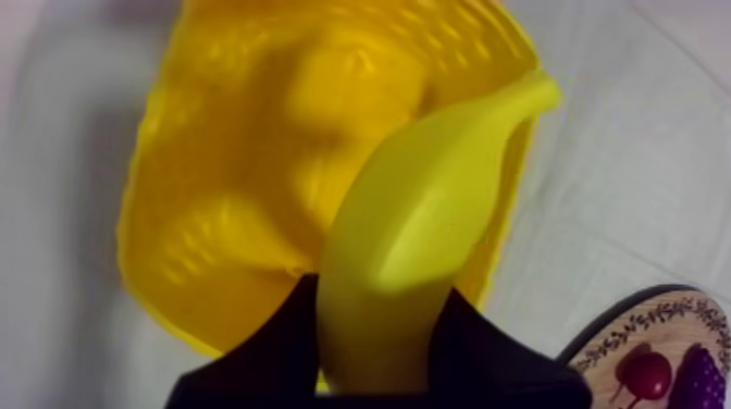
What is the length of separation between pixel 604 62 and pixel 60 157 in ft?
1.595

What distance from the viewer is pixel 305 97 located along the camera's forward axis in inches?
11.57

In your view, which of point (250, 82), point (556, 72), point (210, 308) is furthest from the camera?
point (556, 72)

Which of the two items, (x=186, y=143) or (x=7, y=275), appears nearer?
(x=186, y=143)

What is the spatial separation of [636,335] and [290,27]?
0.410 m

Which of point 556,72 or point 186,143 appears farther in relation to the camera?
point 556,72

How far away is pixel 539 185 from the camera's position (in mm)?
322

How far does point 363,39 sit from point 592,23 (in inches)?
8.34

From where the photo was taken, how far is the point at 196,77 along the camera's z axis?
21.6 centimetres

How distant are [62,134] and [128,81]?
0.262ft

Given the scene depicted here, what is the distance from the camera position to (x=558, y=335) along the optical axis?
1.101ft

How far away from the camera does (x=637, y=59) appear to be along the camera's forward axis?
318 mm

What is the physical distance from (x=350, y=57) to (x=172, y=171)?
152mm

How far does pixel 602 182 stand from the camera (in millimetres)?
326

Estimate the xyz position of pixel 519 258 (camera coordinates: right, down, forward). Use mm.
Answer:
(126, 42, 326)

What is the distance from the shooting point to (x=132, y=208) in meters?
0.194

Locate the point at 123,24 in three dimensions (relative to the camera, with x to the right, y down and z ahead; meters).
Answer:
(-0.204, -0.154, 0.287)

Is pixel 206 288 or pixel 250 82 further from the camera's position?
pixel 250 82

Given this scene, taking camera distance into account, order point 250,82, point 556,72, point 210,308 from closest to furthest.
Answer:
point 210,308 < point 250,82 < point 556,72

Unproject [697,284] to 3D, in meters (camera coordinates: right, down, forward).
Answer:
(0.361, 0.084, 0.344)

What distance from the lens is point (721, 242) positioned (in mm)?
343

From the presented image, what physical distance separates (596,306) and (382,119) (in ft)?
0.836

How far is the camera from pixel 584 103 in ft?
1.046
